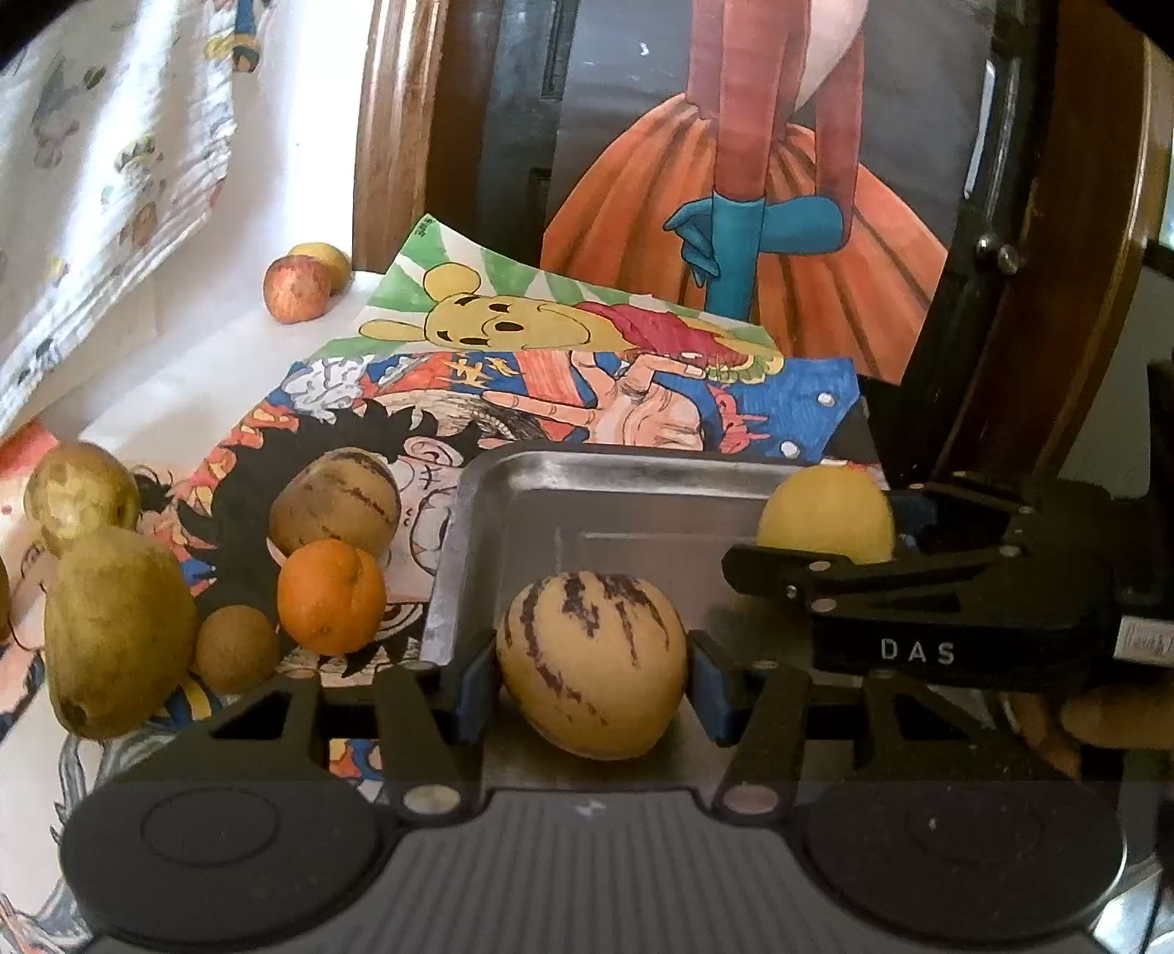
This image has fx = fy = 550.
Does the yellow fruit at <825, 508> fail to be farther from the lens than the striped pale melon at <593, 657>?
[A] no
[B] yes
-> A
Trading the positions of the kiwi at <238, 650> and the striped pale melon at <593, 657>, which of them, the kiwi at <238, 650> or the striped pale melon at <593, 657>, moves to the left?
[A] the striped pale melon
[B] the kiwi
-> A
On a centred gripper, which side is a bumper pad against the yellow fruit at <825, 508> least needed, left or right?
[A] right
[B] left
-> B
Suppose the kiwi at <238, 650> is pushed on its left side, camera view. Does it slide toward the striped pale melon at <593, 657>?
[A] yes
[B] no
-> A
